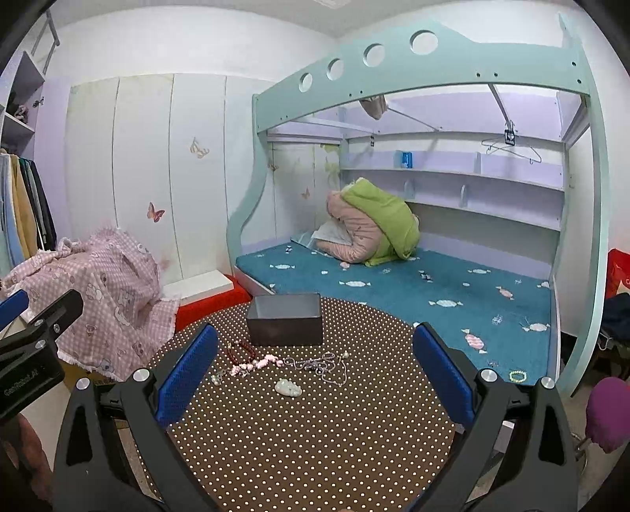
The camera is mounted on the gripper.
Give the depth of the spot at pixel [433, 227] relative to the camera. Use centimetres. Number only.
168.7

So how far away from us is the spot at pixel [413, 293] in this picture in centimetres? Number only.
116.8

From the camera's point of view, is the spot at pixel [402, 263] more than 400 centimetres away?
No

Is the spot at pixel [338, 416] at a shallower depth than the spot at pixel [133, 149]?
Yes

